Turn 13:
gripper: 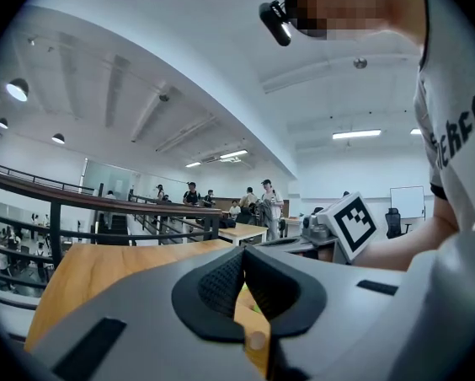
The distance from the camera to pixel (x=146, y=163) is 4.99 m.
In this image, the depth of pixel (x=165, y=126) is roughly 3.69 m.
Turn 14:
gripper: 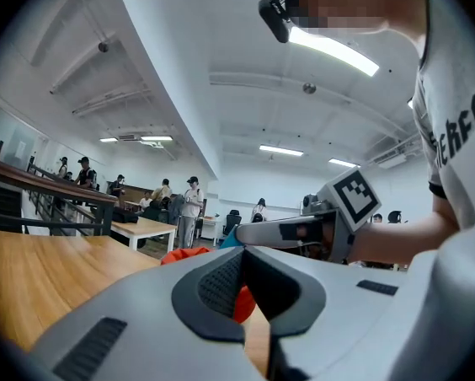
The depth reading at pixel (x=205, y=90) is 1.87 m.
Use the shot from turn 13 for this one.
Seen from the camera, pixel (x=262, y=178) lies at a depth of 4.84 m.
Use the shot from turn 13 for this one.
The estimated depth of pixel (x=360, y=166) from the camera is 2.88 m.
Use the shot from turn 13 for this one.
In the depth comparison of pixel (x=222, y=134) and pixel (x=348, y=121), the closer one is pixel (x=348, y=121).
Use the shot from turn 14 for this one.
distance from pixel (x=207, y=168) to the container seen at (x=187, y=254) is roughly 3.18 m
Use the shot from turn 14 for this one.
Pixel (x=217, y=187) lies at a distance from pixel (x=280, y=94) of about 3.16 m.
